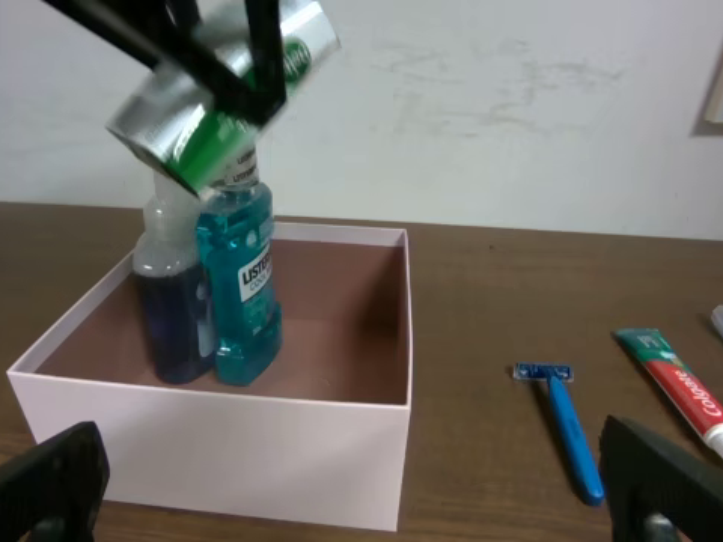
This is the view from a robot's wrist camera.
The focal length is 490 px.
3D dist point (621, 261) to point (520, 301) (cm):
17
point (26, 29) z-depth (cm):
55
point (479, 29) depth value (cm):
52
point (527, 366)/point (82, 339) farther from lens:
point (527, 366)
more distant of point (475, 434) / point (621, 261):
point (621, 261)
